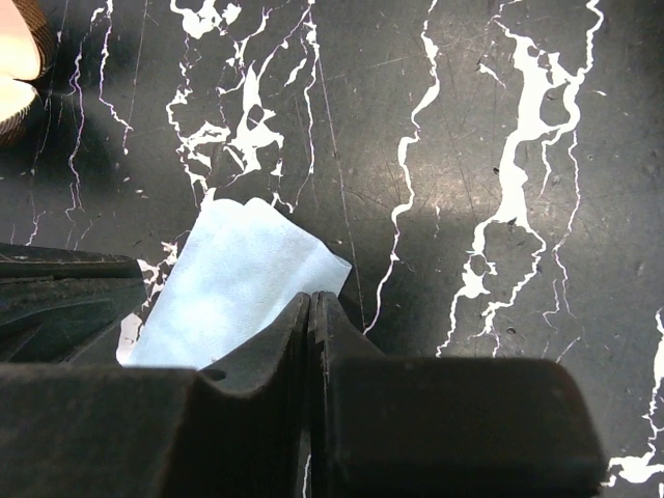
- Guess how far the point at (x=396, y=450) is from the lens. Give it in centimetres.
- 3.2 cm or so.
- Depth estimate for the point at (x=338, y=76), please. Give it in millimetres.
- Roughly 150 mm from the viewpoint.
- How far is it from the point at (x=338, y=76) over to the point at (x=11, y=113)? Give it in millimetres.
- ~121 mm
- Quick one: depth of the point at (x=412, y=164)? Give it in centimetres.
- Its depth is about 14.6 cm.
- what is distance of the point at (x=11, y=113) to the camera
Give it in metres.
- The point at (x=11, y=113) sits about 0.149 m away.
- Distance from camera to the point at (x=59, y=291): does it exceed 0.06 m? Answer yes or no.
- Yes
